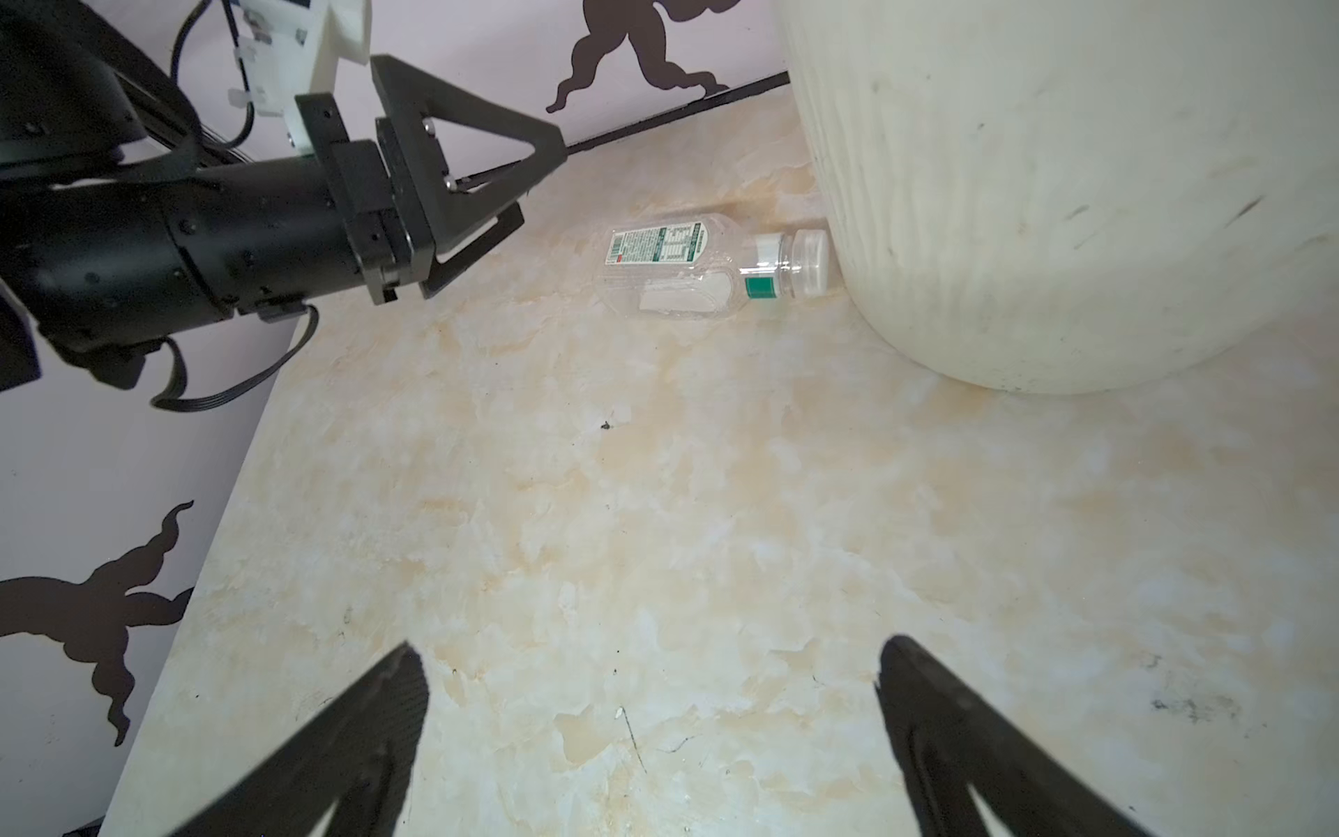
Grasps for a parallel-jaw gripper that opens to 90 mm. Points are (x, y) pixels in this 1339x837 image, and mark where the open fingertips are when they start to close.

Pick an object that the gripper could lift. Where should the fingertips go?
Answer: [[763, 222], [765, 326]]

